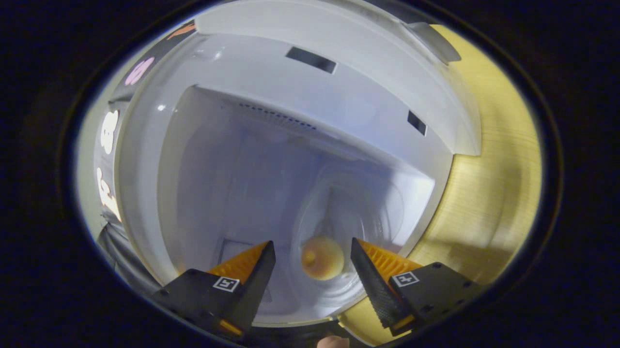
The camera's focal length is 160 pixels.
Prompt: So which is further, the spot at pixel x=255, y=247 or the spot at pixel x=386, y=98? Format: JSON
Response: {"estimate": "spot at pixel x=255, y=247"}

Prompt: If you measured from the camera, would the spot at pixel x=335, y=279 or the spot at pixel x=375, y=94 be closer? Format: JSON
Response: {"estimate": "spot at pixel x=375, y=94"}

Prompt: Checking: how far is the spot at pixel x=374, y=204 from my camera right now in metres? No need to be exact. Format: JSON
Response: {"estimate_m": 0.16}

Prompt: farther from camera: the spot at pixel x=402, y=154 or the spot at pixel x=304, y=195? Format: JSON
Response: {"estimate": "spot at pixel x=304, y=195"}

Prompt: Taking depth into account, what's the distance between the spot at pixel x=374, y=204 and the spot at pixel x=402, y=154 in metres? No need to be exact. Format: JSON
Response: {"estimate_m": 0.09}

